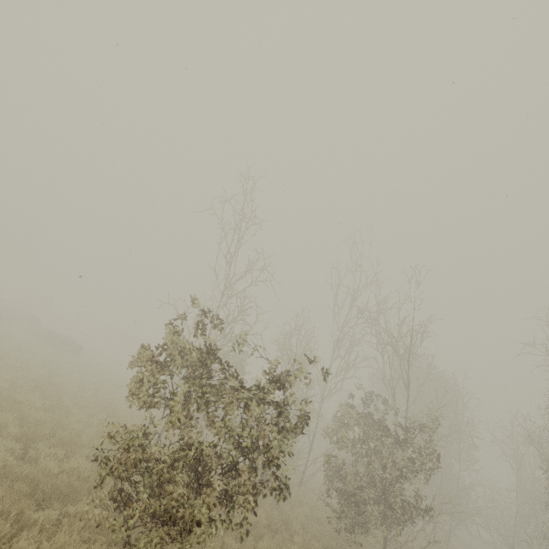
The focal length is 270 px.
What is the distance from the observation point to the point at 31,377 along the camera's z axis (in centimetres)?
1296

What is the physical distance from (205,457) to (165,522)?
1.03 m

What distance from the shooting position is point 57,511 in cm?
527

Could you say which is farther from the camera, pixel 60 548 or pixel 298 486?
pixel 298 486

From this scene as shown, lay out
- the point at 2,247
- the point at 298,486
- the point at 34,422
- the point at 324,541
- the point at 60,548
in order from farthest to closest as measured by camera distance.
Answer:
the point at 2,247
the point at 298,486
the point at 324,541
the point at 34,422
the point at 60,548

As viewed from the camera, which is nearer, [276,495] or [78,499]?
[276,495]

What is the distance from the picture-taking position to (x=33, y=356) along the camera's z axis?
17547 millimetres

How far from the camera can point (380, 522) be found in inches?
385

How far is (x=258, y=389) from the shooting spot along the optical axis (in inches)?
206

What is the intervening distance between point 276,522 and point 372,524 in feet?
10.4

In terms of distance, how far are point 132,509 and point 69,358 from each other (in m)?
26.1

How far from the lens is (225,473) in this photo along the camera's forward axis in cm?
508

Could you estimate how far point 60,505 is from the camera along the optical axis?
5.70 meters

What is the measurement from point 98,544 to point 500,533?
26.2 m

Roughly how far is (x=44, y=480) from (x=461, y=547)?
98.7ft

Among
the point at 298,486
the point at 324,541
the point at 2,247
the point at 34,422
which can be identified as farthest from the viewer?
the point at 2,247

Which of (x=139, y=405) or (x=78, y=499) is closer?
(x=139, y=405)

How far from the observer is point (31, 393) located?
10727 millimetres

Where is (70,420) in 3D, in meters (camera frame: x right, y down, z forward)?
(-7.02, 5.04, 9.46)

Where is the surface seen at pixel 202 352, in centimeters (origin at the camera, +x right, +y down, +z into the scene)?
(-154, 167, 584)

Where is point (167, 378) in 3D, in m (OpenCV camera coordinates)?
(-8.33, 8.13, 21.42)

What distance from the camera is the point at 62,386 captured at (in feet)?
46.9
